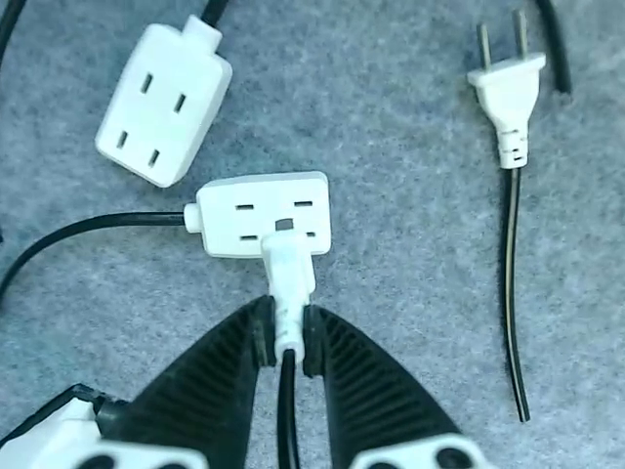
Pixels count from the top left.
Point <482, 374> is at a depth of 0.213 m.
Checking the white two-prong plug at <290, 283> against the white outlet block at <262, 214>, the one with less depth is the white two-prong plug.
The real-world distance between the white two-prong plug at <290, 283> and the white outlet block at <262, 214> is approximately 0.038 m.
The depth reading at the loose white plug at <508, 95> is 0.154 m.
